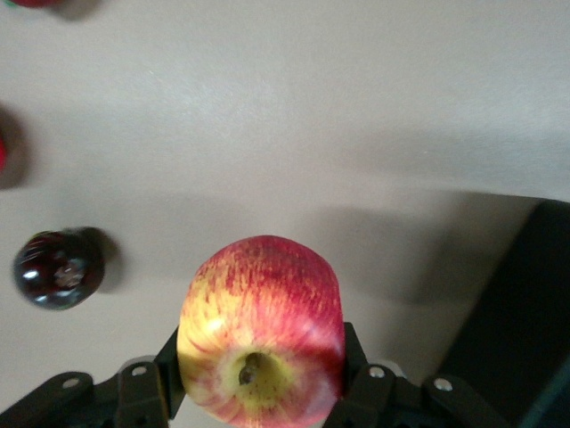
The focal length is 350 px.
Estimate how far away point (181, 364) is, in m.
0.12
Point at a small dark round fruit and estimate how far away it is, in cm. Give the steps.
Pixel: (54, 267)
Edge pixels: (30, 239), (87, 297)
Span in pixels = √((87 − 30)² + (297 − 239)²) = 81 px
Real span ≈ 6.0 cm
Depth = focal length × real span ÷ span in pixels = 350 × 6.0 ÷ 81 = 25.9 cm
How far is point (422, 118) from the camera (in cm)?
24.1
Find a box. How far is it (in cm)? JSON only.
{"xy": [525, 329], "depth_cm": 21.0}
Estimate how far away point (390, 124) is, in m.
0.24
